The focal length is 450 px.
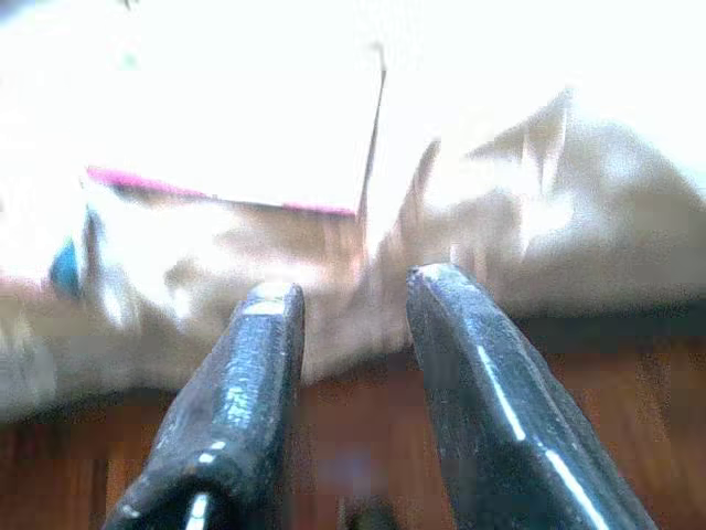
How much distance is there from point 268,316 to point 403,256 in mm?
224

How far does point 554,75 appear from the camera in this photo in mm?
266

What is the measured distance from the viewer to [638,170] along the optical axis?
276 millimetres

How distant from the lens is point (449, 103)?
0.895 ft

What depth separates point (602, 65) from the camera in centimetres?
26.4

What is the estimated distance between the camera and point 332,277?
294mm

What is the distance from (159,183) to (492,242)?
0.224 metres

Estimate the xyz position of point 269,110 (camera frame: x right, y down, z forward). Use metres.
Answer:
(-0.052, -0.096, 0.283)

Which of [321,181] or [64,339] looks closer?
[321,181]

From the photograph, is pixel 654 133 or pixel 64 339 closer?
pixel 654 133

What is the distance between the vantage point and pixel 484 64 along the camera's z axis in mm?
272

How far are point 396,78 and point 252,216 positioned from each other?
0.128 meters

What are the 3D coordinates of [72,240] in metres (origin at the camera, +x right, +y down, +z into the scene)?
(-0.180, -0.013, 0.284)

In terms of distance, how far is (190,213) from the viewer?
283 millimetres

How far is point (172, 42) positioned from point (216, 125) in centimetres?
8.0

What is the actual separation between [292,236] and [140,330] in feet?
0.435

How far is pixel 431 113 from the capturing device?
10.74 inches

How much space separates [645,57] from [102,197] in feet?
1.160

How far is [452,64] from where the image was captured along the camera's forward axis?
0.277m

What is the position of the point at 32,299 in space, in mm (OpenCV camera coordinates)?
(-217, 27, 298)
